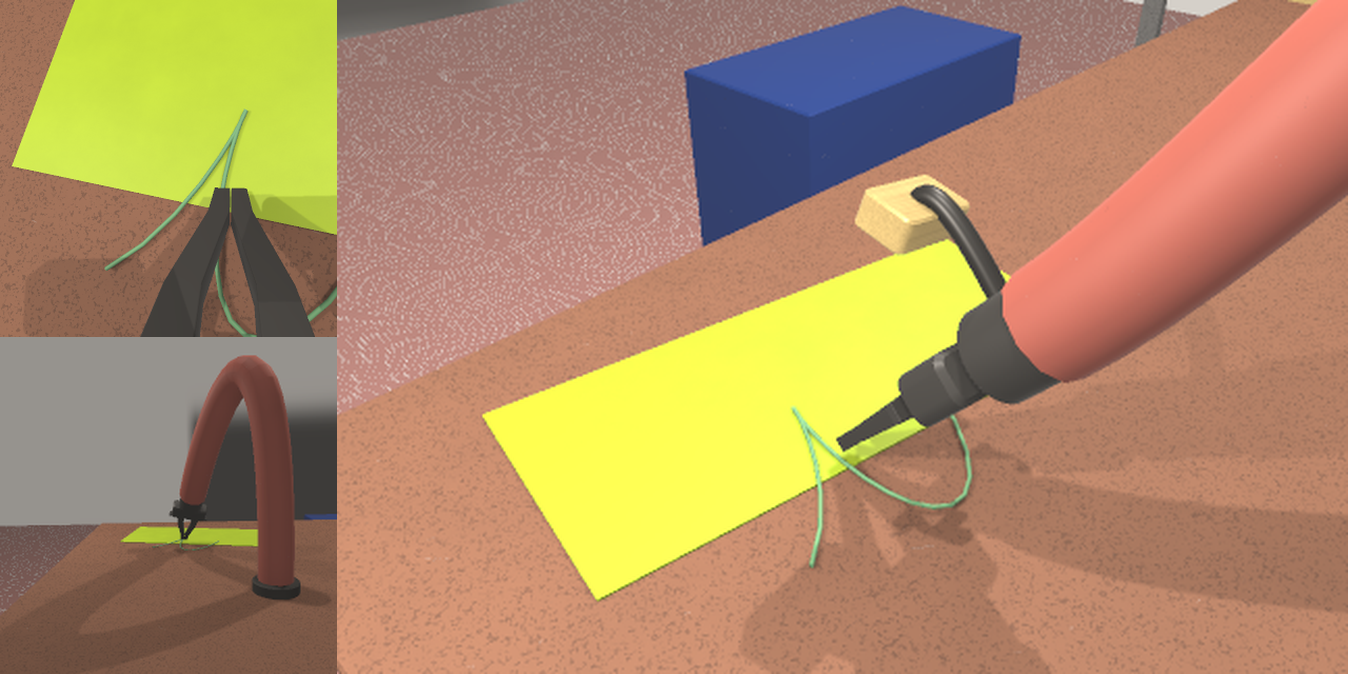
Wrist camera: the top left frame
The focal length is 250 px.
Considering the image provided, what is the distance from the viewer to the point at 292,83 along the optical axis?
167 millimetres

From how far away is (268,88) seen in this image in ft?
0.570

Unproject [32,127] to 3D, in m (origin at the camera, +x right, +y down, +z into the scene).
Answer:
(-0.111, -0.036, 0.254)

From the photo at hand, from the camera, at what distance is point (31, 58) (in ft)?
0.915

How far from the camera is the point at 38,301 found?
213 mm

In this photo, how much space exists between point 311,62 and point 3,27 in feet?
1.010

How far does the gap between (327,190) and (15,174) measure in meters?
0.251

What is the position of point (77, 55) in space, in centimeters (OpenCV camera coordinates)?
(-7.7, -10.3, 25.5)

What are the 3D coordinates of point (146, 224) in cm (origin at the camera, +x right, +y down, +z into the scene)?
(-1.2, 4.0, 19.2)

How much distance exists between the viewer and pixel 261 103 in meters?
0.174

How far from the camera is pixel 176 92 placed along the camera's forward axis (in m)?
0.205

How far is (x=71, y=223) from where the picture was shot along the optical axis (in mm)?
218

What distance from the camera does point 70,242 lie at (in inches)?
8.43

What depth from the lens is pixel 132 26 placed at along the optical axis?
23.7cm
